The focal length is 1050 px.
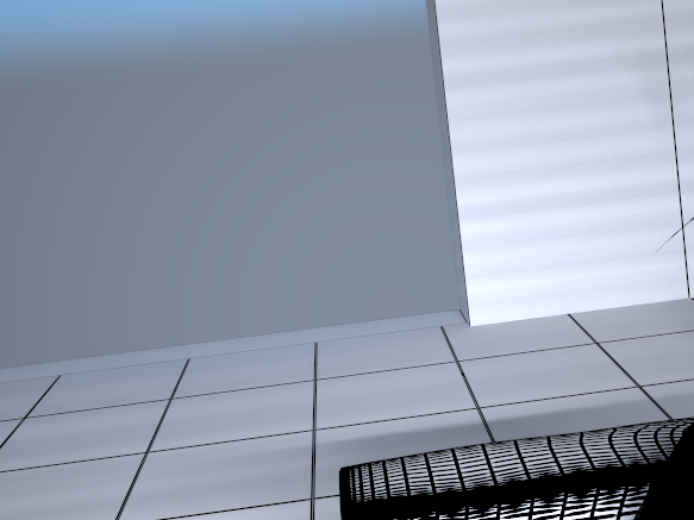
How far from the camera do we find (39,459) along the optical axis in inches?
157

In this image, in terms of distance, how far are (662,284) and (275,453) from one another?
223 cm

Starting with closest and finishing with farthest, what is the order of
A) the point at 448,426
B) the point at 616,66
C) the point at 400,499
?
1. the point at 400,499
2. the point at 448,426
3. the point at 616,66

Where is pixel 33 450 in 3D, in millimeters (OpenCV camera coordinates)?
(-1169, 704, 4095)

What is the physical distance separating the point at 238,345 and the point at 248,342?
0.06 metres

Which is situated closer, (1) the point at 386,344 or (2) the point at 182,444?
(2) the point at 182,444

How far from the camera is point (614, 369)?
4.14 meters

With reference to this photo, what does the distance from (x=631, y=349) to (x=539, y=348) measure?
0.39 meters

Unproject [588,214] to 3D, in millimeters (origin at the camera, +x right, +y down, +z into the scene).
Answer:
(1145, -212, 4934)

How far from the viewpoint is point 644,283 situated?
500 cm

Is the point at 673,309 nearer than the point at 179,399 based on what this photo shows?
No

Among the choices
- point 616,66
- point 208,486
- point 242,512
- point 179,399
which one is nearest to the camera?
point 242,512

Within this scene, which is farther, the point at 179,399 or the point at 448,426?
the point at 179,399

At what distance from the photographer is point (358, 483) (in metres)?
1.97

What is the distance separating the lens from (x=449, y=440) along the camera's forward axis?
364 cm

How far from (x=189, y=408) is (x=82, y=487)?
745 millimetres

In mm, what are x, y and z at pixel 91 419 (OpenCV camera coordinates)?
(-1026, 633, 4372)

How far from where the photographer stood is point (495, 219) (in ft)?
16.2

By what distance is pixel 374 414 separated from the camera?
3.99 metres

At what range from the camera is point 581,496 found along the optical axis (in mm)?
1872

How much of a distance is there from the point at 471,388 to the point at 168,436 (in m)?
1.16

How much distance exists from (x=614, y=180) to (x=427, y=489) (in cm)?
329

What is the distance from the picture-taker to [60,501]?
357 cm
